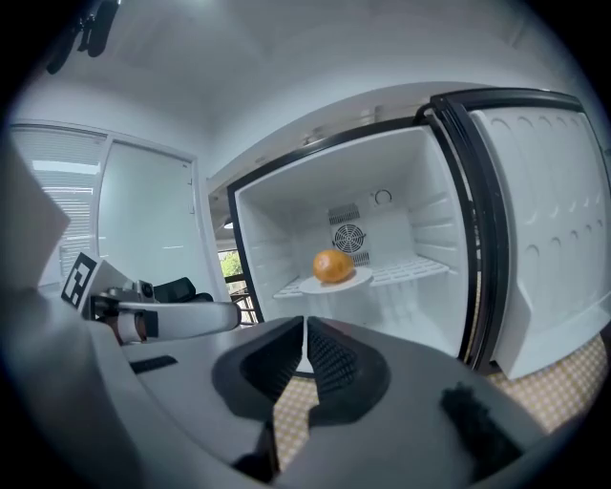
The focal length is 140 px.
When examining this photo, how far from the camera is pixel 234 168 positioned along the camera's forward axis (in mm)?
1380

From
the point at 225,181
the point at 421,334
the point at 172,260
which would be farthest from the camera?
the point at 225,181

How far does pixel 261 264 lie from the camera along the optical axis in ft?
0.983

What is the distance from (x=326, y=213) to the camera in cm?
42.0

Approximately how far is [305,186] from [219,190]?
1.895 m

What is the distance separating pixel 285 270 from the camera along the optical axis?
0.383 m

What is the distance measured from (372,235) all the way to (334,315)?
0.923ft

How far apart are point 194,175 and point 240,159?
0.543 metres

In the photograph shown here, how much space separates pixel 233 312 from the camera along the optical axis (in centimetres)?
11.6

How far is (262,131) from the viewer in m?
1.093

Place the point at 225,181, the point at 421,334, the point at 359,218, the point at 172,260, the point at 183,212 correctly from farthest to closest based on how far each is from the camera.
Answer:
the point at 225,181 → the point at 183,212 → the point at 172,260 → the point at 359,218 → the point at 421,334

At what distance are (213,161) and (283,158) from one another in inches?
66.00

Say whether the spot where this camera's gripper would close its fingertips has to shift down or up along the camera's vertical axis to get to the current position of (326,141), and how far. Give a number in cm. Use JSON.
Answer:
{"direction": "up", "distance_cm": 21.8}

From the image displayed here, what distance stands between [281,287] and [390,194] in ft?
1.260

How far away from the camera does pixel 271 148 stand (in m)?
1.286

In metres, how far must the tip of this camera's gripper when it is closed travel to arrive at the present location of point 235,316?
0.060

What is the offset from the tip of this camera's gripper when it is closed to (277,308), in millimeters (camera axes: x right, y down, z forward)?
(-61, 94, 207)

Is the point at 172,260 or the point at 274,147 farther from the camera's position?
the point at 274,147

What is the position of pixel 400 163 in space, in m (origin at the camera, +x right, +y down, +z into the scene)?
(0.197, -0.169, 0.249)

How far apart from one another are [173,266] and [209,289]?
41.9cm

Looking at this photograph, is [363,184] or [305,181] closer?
[305,181]

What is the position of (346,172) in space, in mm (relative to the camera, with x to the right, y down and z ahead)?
(81, -149, 276)

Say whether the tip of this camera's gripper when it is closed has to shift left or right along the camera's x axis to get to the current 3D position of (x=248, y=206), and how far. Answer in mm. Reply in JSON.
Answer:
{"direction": "left", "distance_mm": 120}

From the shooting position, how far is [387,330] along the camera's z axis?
31.5 centimetres

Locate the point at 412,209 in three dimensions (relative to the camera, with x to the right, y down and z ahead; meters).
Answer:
(0.256, -0.084, 0.299)

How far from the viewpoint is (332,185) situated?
0.334m
